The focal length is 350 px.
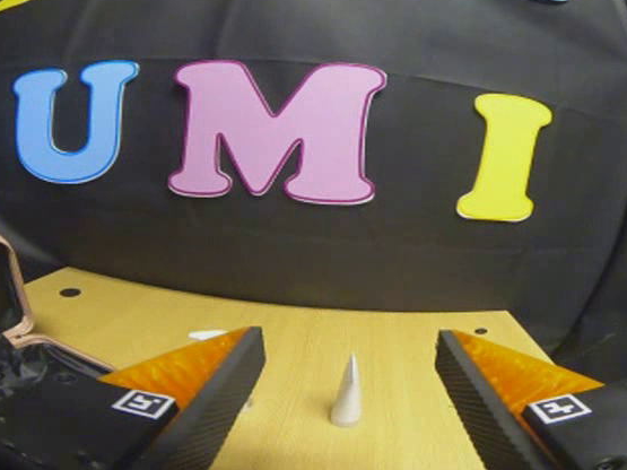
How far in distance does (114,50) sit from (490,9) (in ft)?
2.446

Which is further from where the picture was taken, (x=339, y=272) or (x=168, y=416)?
(x=339, y=272)

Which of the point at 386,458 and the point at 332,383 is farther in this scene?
the point at 332,383

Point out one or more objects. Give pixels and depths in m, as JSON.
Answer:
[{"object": "tube", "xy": [346, 391], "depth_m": 0.358}]

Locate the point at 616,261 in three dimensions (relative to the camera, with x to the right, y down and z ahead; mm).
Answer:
(753, 92, 591)

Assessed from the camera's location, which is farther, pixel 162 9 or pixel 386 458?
pixel 162 9

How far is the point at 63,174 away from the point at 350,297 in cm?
71.5

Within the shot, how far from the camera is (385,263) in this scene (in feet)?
2.125

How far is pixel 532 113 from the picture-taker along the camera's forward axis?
0.503 m

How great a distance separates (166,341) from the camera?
57.1 centimetres

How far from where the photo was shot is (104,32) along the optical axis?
0.465 meters

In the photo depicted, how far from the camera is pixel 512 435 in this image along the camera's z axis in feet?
0.199

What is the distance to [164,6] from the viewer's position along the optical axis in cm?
45.3

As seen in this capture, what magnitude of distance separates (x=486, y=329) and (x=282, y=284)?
1.458ft

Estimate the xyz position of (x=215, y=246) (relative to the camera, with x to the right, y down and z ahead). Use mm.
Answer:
(-194, 28, 654)

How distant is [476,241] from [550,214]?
0.186 m

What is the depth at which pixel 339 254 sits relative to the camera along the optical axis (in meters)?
0.644

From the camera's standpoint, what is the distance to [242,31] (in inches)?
18.82
